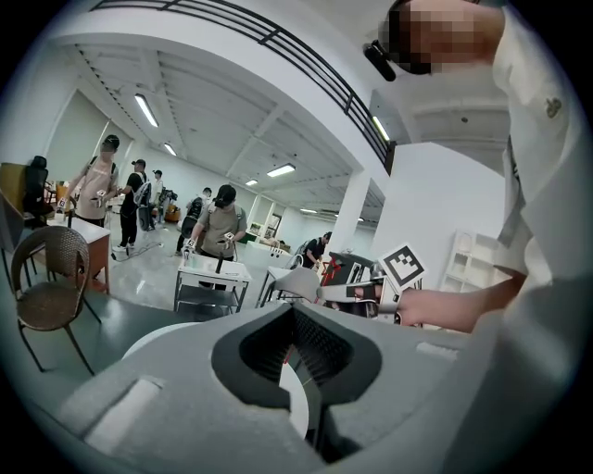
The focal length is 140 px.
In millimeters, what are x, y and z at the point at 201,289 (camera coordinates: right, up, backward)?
(-1037, -625, -1349)

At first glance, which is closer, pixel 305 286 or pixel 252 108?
pixel 305 286

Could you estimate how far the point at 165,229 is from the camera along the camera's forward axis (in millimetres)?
3571

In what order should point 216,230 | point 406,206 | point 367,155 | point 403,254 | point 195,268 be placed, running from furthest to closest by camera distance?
point 406,206
point 367,155
point 216,230
point 195,268
point 403,254

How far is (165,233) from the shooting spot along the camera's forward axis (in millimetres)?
3240

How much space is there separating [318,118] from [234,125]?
5.728 feet

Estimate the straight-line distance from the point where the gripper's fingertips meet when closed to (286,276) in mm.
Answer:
1227

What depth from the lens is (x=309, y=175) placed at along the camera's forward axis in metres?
3.414

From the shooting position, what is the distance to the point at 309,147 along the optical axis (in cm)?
226.0

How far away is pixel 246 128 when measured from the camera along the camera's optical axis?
2.108 metres

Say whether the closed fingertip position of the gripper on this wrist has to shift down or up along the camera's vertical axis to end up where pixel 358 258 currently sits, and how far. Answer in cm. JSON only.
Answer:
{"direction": "down", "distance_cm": 18.3}

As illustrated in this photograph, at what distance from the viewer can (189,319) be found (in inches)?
39.85

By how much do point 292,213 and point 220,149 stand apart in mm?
3180

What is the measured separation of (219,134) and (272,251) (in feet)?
11.095

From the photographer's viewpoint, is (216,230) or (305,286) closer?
(305,286)

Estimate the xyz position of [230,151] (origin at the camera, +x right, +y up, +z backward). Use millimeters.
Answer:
(-1703, 2233, -3250)

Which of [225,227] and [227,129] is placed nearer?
[225,227]

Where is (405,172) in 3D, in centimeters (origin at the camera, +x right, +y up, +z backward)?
(220.7, 121.8, -219.6)

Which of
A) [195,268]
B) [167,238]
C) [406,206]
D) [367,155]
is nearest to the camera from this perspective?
[195,268]

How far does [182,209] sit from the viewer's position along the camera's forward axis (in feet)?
14.561

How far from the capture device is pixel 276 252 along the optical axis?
13.897 ft

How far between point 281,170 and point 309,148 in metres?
0.866

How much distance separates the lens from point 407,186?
2.139m

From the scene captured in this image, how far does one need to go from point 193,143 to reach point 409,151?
18.119 feet

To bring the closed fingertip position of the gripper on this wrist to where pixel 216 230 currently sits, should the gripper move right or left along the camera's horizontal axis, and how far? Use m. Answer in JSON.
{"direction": "left", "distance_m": 0.906}

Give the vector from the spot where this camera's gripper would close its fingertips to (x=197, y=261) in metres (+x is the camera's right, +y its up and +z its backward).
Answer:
(-0.878, -0.197, -1.004)

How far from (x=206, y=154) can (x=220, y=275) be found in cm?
451.5
